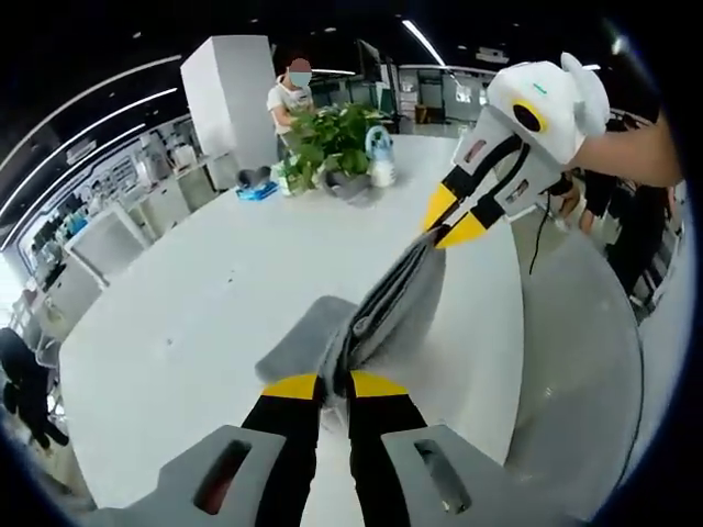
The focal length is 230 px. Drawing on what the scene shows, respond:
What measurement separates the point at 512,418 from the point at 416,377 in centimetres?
15.9

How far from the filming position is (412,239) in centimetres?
51.0

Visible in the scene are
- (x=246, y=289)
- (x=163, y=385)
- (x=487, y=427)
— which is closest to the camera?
(x=487, y=427)

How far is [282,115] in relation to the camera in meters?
1.25

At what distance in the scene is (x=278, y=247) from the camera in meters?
0.56

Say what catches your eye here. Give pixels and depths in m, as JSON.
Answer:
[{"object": "grey towel", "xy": [387, 313], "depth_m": 0.141}, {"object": "person", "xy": [291, 104], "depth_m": 1.250}, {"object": "white bottle", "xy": [382, 165], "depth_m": 0.690}, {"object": "potted green plant", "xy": [335, 137], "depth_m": 0.631}]

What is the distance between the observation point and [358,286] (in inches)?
16.67

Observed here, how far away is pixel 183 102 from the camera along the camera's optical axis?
150.54 inches

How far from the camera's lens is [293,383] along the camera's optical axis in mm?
92

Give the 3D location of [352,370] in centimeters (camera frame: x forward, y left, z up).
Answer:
(11.1, -0.4, -5.3)

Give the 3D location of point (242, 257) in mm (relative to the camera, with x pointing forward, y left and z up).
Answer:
(549, 255, 24)

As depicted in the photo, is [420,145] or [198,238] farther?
[420,145]

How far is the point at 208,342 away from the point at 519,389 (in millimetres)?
518

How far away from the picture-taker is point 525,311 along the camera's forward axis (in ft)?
1.05

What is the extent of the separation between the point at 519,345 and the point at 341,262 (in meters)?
0.37

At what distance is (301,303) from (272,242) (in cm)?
23.8

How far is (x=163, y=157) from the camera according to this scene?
7.399ft
